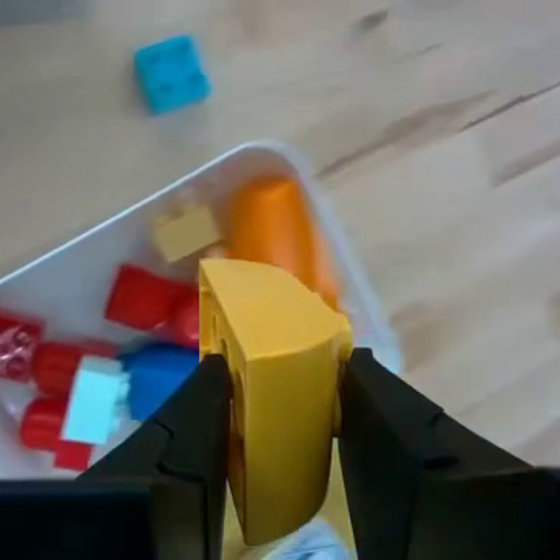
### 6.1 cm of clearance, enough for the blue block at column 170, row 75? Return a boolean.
True

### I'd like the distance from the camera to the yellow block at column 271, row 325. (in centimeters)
9.3 cm

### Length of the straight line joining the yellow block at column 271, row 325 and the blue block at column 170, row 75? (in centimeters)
20.8 cm

